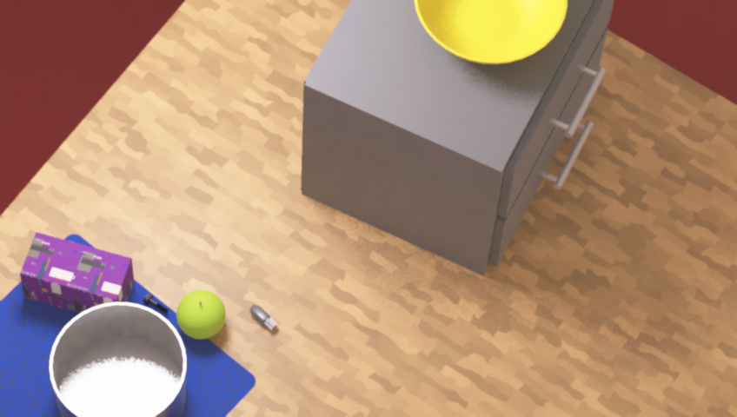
Operator: Determine whether the point at (436, 137) is positioned at a distance of less than 20 ft from the camera. True or false?
Robot: True.
Operator: What depth does the camera see the plug near (262, 317) at? Use a full sentence.
Robot: The plug near (262, 317) has a depth from the camera of 10.8 ft.
Operator: Distance of the box near (75, 274) relative to the plug near (262, 317)? Use a full sentence.
Robot: In the real scene, the plug near (262, 317) and the box near (75, 274) are separated by 0.8 ft, point to point.
Operator: From the camera, how far is the box near (75, 274)? Use a full sentence.
Robot: The box near (75, 274) sits 10.6 ft from the camera.
Operator: What is the true 3D distance from the point at (436, 137) to the point at (709, 176)? Use a full sentence.
Robot: distance from the point at (436, 137) to the point at (709, 176) is roughly 1.6 ft
